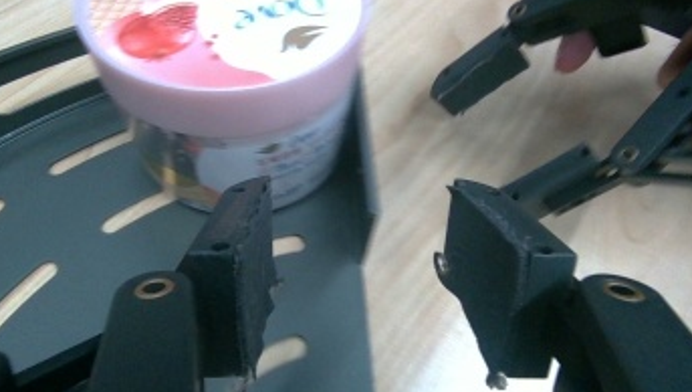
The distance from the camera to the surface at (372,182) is 150 mm.
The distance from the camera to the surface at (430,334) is 163 mm.
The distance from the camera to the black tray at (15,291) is 152 mm.
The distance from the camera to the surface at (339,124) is 168 mm.
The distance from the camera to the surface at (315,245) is 175 mm.
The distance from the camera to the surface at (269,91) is 126 mm.
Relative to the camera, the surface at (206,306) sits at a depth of 75 mm.
